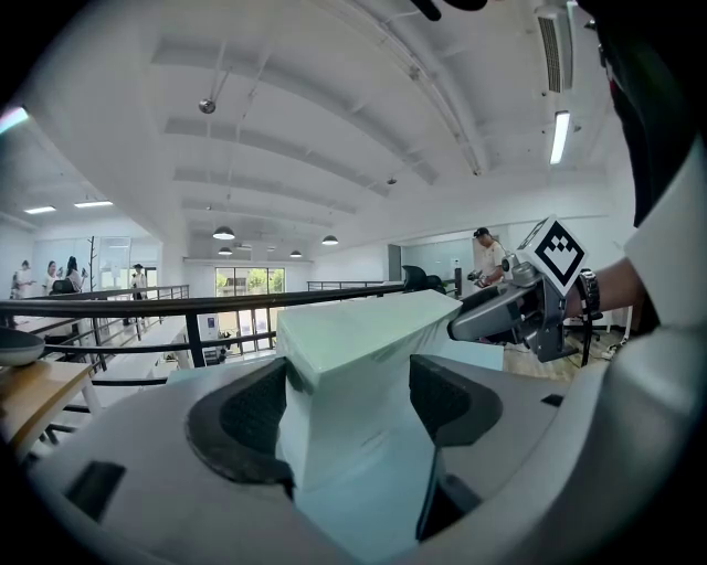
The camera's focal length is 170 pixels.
Q: So how far away from us is the spot at (343,196) in this picture (metres)?
A: 5.01 m
Q: Tell me whether the spot at (401,144) is closer to the camera than the spot at (199,295). (yes/no)
A: yes
Q: Which is further into the scene, the spot at (358,134) or the spot at (363,259)?
A: the spot at (363,259)
Q: The spot at (255,220) or the spot at (267,135): which one is farther away from the camera?
A: the spot at (255,220)
